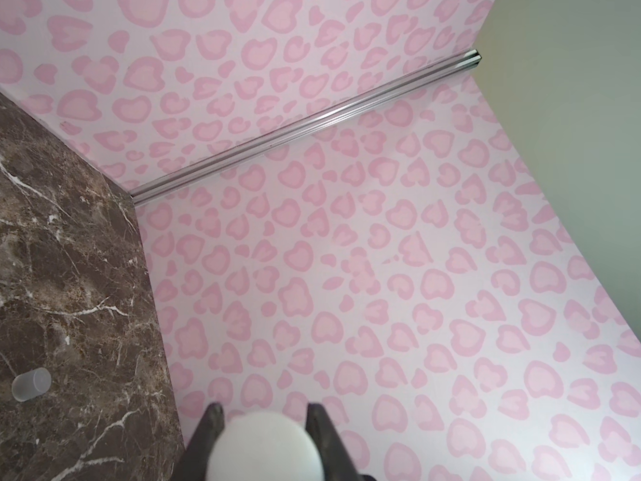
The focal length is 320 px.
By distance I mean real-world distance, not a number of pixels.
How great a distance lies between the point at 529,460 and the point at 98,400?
0.788m

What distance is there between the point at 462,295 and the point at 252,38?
668 mm

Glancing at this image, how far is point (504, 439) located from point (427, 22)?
829 mm

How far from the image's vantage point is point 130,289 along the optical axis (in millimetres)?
590

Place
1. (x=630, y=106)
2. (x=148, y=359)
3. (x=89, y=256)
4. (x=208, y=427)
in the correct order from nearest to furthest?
(x=208, y=427) → (x=89, y=256) → (x=148, y=359) → (x=630, y=106)

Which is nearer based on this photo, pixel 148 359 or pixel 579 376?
pixel 148 359

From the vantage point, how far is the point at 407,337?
2.498 ft

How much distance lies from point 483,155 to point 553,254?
0.845 feet

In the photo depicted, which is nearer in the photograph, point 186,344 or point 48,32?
point 48,32

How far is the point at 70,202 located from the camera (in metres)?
0.477

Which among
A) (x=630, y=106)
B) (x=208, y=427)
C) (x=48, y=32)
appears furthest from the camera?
(x=630, y=106)

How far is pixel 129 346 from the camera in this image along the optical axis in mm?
523

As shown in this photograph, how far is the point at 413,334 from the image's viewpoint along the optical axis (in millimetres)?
765

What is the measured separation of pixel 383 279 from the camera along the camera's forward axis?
2.596 feet

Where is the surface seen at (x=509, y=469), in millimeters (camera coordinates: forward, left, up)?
(708, -353, -412)

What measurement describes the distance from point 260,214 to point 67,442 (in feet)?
1.875

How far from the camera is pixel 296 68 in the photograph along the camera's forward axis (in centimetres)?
69.0

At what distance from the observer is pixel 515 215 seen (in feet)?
2.781

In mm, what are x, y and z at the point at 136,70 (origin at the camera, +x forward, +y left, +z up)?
(509, 319, 276)

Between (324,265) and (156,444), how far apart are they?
47.9 centimetres

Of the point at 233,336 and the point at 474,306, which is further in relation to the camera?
the point at 474,306

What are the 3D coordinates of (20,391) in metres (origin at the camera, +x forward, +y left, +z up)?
(0.285, 0.309, -0.147)

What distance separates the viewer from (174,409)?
61.3cm
